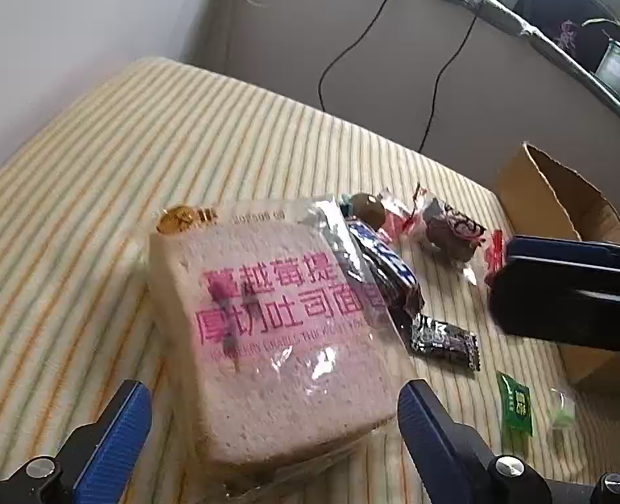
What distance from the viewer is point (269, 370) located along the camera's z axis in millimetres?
131

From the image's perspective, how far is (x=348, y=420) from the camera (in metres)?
0.13

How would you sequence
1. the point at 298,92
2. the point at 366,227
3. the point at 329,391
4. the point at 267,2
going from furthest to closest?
the point at 298,92, the point at 267,2, the point at 366,227, the point at 329,391

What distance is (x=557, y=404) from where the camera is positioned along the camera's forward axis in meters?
0.23

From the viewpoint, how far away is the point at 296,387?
0.427 feet

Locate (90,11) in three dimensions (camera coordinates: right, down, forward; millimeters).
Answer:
(-160, -187, 234)

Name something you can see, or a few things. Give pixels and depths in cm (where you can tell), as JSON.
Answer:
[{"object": "green candy", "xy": [516, 406], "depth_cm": 20.2}, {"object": "open cardboard box", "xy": [566, 209]}, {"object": "cloth", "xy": [18, 335], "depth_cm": 12.9}, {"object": "small dark candy", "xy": [445, 342], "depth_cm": 21.4}]

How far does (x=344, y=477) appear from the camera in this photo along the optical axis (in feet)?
0.48

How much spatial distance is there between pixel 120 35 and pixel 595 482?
519 mm

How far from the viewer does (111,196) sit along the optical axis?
7.83 inches

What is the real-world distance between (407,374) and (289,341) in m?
0.09

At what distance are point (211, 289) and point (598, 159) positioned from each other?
847mm

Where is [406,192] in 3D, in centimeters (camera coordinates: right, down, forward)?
(7.8, -4.8, 32.0)

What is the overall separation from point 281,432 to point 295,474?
0.077 ft

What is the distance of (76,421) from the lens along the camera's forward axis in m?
0.12

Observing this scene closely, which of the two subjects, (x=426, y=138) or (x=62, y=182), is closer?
(x=62, y=182)

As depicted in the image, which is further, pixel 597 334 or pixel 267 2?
pixel 267 2

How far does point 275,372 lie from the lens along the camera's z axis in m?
0.13
